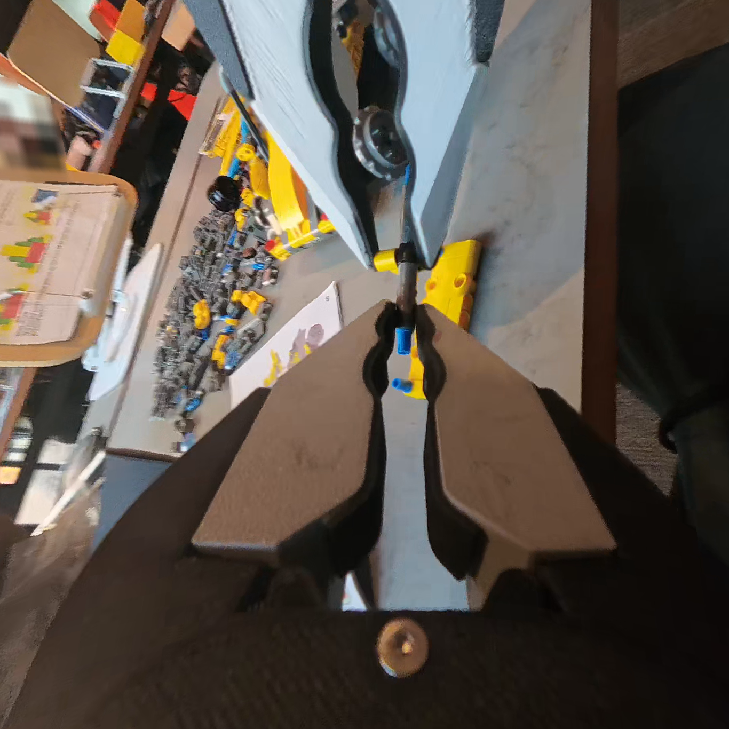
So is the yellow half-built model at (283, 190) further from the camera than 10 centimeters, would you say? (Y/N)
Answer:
Y
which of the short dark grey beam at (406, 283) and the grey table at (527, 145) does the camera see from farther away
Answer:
The grey table
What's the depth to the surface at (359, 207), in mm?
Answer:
141 millimeters
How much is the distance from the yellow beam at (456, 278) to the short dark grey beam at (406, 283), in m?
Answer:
0.048 meters
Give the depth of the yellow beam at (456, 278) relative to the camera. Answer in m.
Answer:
0.182 meters
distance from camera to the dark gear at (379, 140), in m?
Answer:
0.225 meters
